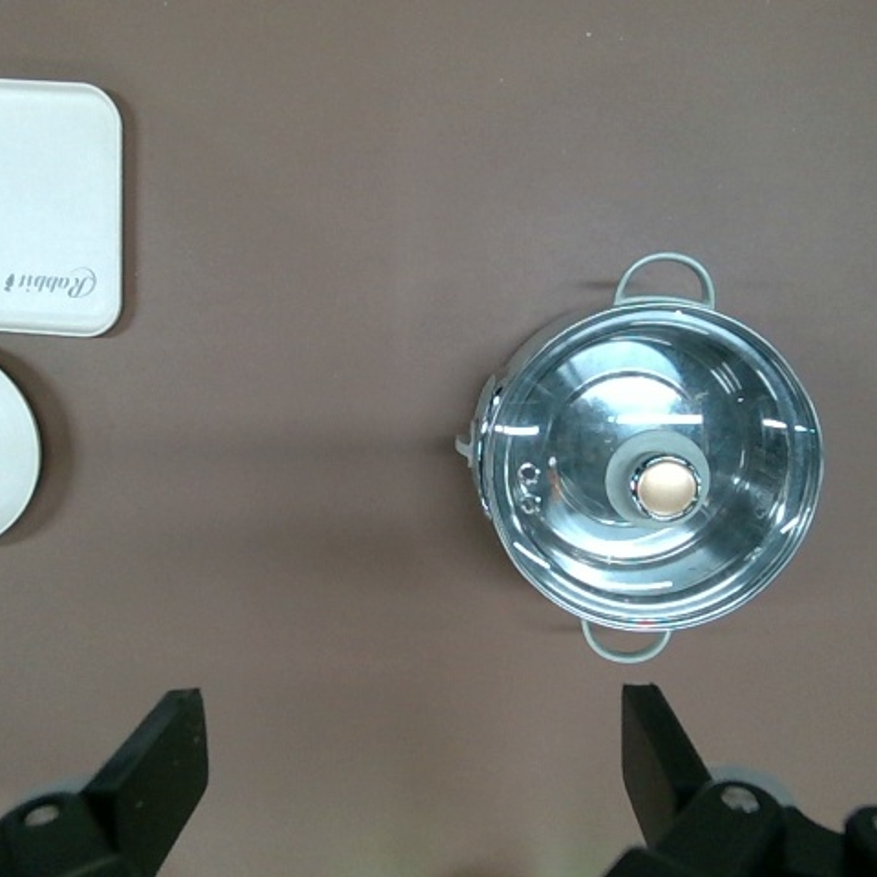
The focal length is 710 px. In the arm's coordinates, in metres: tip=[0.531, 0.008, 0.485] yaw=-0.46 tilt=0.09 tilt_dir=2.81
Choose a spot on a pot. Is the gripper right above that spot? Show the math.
Pot: at (642, 448)
Where the gripper would land: (483, 458)
Error right in the image ≈ 0.109 m
Error up in the image ≈ 0.014 m
Image right, in the arm's axes = (cos(yaw), sin(yaw)) = (cos(-0.46), sin(-0.46)) = (0.896, -0.444)
Image up, in the arm's axes = (-sin(yaw), cos(yaw)) = (0.444, 0.896)
Move = error right × image right + error up × image up = 0.109 × (0.896, -0.444) + 0.014 × (0.444, 0.896) = (0.104, -0.036) m
Goal = tip + move = (0.531, 0.008) + (0.104, -0.036) = (0.635, -0.028) m
Distance to move = √(0.104² + (-0.036)²) = 0.110 m
Lined up (within 0.02 m)? 0.110 ≥ 0.02, so no
